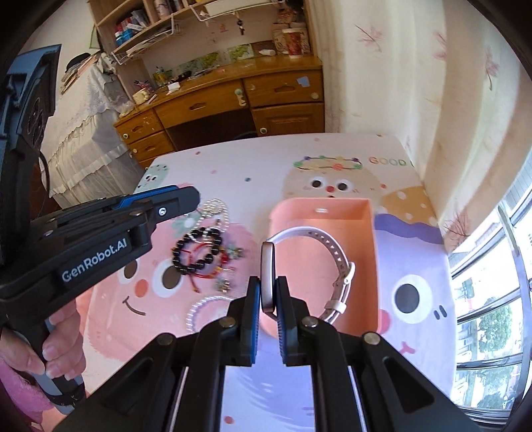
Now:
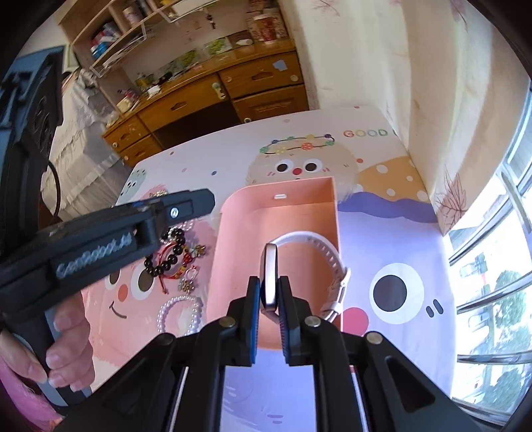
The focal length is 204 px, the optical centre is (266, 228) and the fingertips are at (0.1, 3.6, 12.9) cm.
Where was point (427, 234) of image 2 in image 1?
[435, 252]
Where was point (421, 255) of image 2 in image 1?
[431, 269]
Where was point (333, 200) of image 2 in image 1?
[370, 219]
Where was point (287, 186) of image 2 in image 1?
[328, 202]
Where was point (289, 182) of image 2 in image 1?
[329, 199]
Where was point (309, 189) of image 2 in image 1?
[347, 207]
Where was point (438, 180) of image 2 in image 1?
[448, 209]
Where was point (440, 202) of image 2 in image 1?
[448, 228]
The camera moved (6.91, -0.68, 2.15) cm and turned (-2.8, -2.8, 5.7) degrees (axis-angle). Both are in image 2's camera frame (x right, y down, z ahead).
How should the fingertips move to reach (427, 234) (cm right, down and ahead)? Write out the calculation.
Same point in image 1: (435, 252)
Lens distortion: too large to triangulate
Depth by eye ≈ 19.1 cm
Right of the camera ≈ 19.6 cm
Down from the camera ≈ 0.6 cm
From the fingertips = (right, down, depth) − fingertips = (19.6, 0.6, 19.1) − (0.1, 3.6, 12.9) = (19.5, -3.0, 6.2) cm
Would the fingertips close on that exact spot? no
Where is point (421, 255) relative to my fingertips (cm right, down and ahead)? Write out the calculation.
Same point in image 1: (431, 269)
Lens distortion: too large to triangulate
Depth by eye ≈ 18.4 cm
Right of the camera ≈ 18.0 cm
Down from the camera ≈ 3.0 cm
From the fingertips = (right, down, depth) − fingertips = (18.0, 3.0, 18.4) − (0.1, 3.6, 12.9) = (17.9, -0.6, 5.5) cm
Would the fingertips close on that exact spot? no
